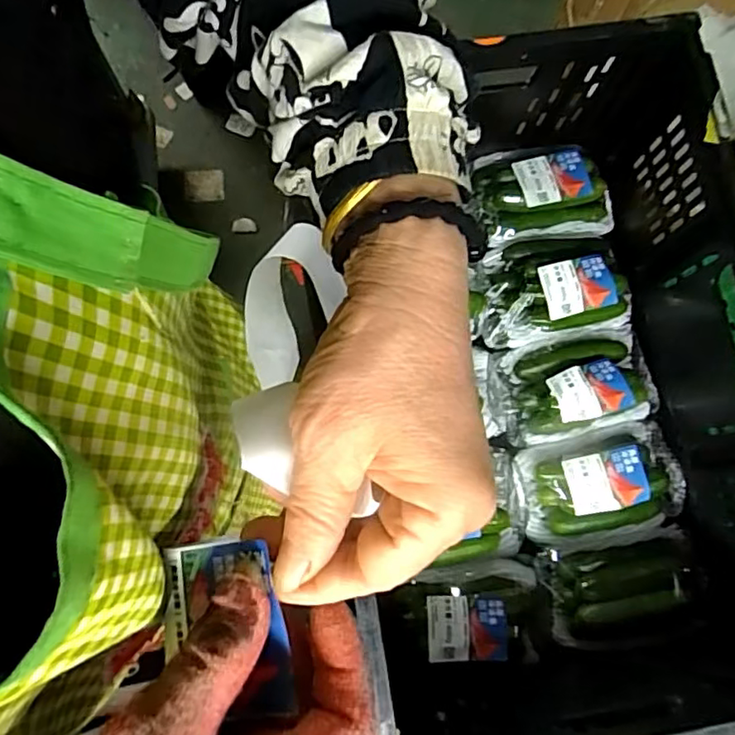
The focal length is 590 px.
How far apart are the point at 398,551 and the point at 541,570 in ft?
1.646

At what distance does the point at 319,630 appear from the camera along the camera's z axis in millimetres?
211

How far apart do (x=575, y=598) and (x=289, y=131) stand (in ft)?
1.831

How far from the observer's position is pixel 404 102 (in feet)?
0.663

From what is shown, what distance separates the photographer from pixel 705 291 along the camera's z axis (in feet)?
1.841

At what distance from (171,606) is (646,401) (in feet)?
1.937

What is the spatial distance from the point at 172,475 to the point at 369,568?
0.278 ft

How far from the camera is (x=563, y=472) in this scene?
0.612 meters

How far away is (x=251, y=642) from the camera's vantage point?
7.89 inches

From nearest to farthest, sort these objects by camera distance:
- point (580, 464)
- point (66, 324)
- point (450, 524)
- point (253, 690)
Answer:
point (66, 324), point (450, 524), point (253, 690), point (580, 464)

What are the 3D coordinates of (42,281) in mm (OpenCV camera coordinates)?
(-83, -22, 150)

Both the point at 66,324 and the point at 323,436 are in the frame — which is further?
the point at 323,436

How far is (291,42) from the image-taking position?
0.208m

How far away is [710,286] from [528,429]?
0.748ft

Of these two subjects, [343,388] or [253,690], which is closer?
[343,388]

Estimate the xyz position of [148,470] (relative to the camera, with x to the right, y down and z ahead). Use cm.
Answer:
(-7.8, 3.7, 20.9)

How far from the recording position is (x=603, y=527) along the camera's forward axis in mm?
629

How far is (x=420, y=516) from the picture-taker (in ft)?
0.608

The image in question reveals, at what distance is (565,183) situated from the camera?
2.168 ft

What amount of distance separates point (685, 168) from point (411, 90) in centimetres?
47.7

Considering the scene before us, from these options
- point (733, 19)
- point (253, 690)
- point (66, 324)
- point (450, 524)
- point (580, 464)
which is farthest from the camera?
point (733, 19)

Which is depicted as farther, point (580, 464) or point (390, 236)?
point (580, 464)

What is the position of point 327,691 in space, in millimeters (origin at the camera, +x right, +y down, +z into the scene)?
(-14, 110, 200)
